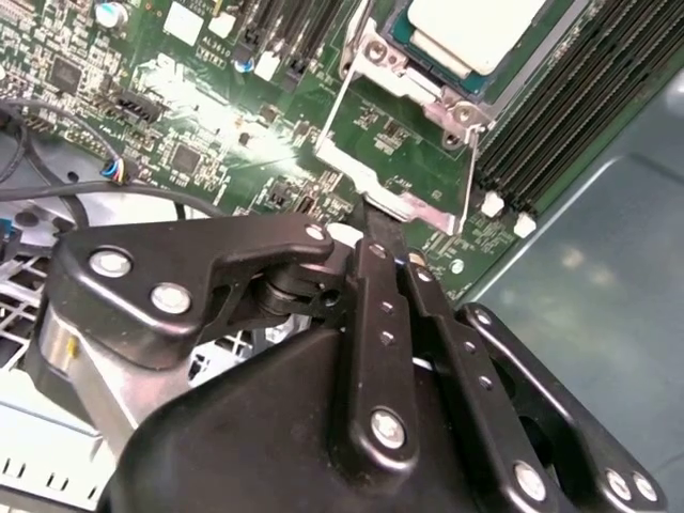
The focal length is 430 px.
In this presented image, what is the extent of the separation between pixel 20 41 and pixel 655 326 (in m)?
0.265

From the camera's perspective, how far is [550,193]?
20.5 cm

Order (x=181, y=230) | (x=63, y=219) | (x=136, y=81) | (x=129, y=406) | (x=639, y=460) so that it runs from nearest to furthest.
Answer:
1. (x=129, y=406)
2. (x=181, y=230)
3. (x=639, y=460)
4. (x=136, y=81)
5. (x=63, y=219)

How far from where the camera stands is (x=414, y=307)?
0.368 ft

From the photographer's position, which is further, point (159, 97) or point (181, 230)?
point (159, 97)

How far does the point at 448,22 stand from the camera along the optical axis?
0.536ft

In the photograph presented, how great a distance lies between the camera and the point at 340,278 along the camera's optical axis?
0.112 m

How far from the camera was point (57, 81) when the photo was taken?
0.182 meters

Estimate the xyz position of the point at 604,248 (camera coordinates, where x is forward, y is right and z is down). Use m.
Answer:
(0.173, 0.109, -0.002)

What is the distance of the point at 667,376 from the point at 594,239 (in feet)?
0.221

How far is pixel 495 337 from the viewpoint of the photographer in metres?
0.112

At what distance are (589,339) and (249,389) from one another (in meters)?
0.143

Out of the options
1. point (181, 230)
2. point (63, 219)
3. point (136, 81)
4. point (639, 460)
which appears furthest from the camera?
point (63, 219)

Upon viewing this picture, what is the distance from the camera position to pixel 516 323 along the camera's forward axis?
0.197 meters

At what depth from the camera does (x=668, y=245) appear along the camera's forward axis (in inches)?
5.88

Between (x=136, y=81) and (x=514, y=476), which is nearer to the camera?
(x=514, y=476)

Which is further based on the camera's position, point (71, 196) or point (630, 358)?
point (71, 196)

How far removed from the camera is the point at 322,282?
0.364 ft

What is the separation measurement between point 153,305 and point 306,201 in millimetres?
143

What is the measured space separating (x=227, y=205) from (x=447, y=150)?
11.0 centimetres

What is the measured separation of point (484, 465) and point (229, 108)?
0.564 feet

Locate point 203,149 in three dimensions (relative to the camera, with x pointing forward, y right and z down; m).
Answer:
(0.197, -0.064, -0.049)

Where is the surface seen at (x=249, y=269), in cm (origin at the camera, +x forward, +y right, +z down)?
(9.7, -2.1, 0.4)
